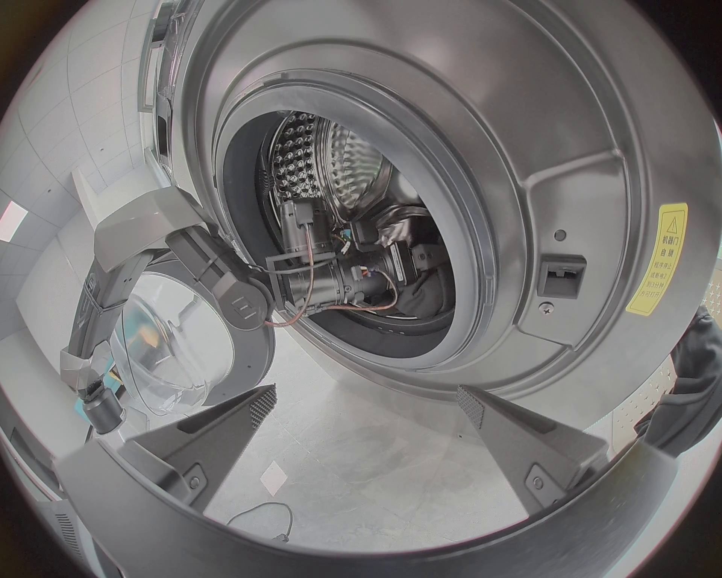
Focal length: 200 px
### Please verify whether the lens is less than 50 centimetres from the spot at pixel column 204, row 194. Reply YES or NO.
YES

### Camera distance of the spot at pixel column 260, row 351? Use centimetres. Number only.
36.4

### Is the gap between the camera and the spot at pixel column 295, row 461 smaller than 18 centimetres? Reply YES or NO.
NO

